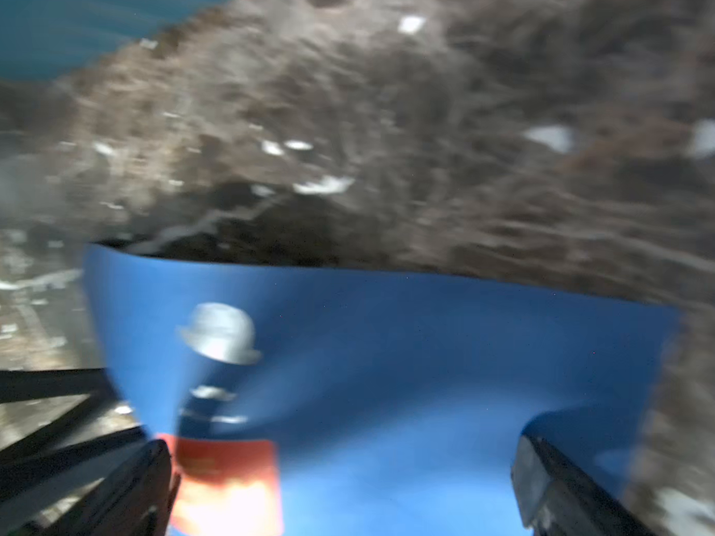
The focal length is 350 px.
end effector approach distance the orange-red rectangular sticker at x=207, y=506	9 mm
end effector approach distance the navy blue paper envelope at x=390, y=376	15 mm
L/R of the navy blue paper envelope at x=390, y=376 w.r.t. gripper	right
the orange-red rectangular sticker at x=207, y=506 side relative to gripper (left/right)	left
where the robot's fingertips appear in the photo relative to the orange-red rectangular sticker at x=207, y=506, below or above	above
